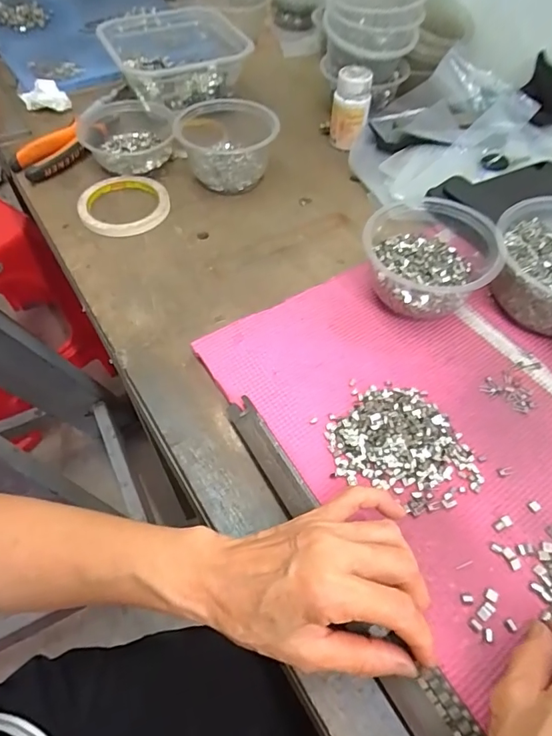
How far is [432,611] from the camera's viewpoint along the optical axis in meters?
0.29

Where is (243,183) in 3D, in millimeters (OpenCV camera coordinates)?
(-38, -214, 542)

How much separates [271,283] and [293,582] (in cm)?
28.8

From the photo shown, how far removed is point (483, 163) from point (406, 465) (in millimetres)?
416

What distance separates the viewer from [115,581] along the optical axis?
0.27 metres

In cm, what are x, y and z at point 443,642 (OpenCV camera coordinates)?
(10.1, 16.5, 28.2)

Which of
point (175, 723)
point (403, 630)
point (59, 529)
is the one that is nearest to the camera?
point (403, 630)

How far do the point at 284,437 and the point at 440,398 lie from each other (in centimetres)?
13.0

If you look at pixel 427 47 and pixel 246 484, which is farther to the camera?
pixel 427 47

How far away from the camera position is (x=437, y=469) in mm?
341

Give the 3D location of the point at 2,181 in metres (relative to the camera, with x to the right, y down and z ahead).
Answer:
(-0.791, -0.539, 1.356)

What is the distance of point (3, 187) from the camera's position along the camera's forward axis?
4.393 feet

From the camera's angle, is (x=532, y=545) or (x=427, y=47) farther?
(x=427, y=47)

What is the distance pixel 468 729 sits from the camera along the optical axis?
9.79 inches

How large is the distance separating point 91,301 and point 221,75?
0.36 meters

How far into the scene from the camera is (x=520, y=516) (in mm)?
323

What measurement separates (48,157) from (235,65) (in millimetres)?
256

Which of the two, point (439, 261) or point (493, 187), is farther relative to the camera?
point (493, 187)

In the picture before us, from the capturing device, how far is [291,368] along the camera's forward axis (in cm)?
39.1

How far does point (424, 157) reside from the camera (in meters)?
0.57

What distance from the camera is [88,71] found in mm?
666

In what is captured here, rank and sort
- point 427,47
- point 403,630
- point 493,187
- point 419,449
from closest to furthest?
point 403,630 < point 419,449 < point 493,187 < point 427,47

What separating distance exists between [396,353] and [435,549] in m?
0.16
